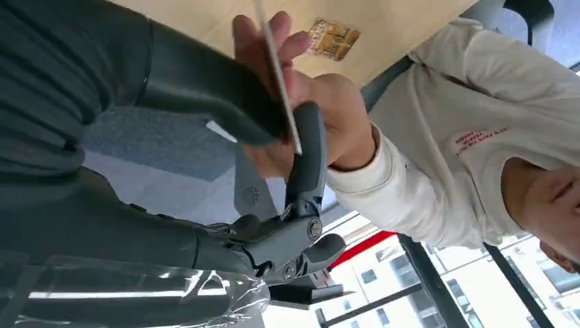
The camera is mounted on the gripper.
point (429, 293) depth from viewpoint (cm) ... 297
point (394, 34) depth from viewpoint (cm) ... 49
point (152, 156) depth from viewpoint (cm) ... 169
point (221, 29) depth from viewpoint (cm) ... 37
